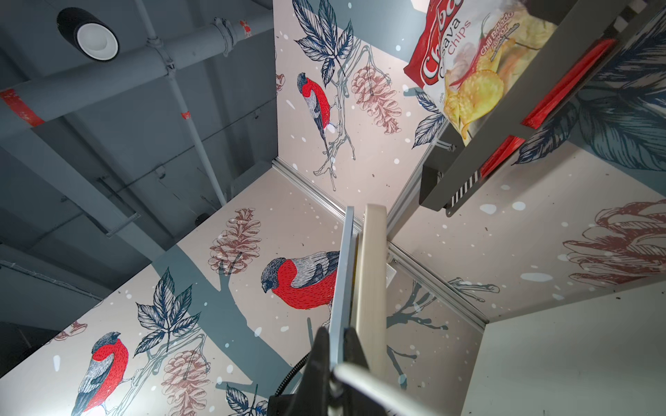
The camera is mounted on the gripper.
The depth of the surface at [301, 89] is 27.1 inches.
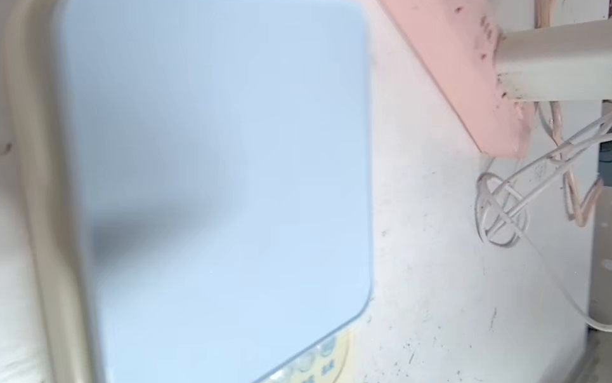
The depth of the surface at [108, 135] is 4.1 inches.
